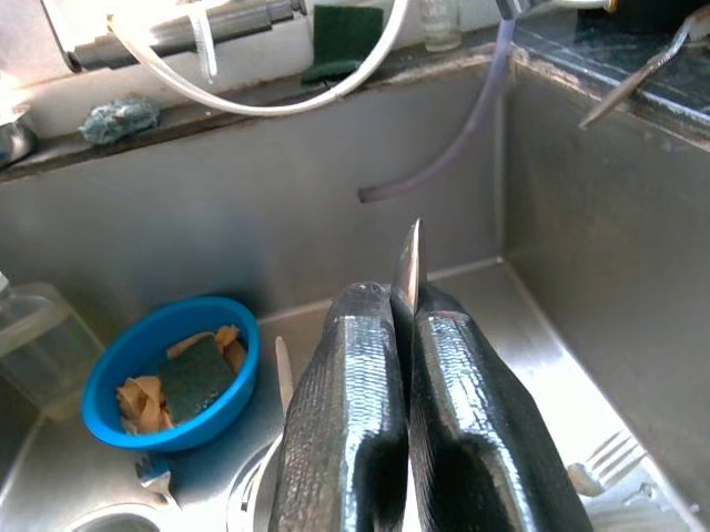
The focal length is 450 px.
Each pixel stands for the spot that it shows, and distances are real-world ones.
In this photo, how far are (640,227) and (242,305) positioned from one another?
1.220 ft

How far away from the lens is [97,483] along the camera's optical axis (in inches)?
14.74

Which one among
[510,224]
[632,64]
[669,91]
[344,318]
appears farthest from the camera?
[510,224]

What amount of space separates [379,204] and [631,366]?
0.249 meters

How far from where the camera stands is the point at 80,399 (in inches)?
17.29

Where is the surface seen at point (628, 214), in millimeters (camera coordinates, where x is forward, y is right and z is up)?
(258, 159, 29)

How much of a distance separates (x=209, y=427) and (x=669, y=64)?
0.410 metres

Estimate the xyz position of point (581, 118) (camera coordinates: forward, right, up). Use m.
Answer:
(0.278, 0.141, 0.093)

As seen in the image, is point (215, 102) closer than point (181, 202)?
Yes

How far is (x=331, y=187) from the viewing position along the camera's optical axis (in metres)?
0.417

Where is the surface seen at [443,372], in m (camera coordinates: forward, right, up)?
(0.064, 0.012, -0.016)

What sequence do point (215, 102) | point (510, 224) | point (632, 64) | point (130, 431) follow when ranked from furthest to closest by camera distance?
1. point (510, 224)
2. point (130, 431)
3. point (215, 102)
4. point (632, 64)

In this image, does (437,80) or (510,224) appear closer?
(437,80)

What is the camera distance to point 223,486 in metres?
0.351

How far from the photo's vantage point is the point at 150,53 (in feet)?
1.080

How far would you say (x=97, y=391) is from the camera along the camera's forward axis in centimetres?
40.1

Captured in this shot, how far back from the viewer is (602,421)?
1.068 ft

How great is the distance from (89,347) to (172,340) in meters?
0.079

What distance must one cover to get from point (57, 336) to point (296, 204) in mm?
259

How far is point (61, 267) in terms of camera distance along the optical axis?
421 mm

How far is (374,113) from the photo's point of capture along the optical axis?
38.4 centimetres

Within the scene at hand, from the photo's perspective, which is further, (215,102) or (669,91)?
(215,102)

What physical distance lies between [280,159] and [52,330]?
26.8 centimetres
